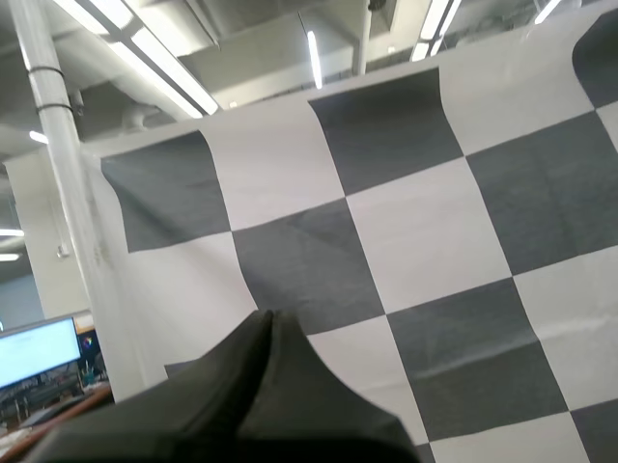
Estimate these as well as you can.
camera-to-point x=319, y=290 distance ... 0.484 m
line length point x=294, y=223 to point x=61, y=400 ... 3.711 m
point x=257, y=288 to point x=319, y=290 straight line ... 0.083 m
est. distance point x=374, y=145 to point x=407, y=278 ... 0.179 m
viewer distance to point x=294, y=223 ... 0.505 m
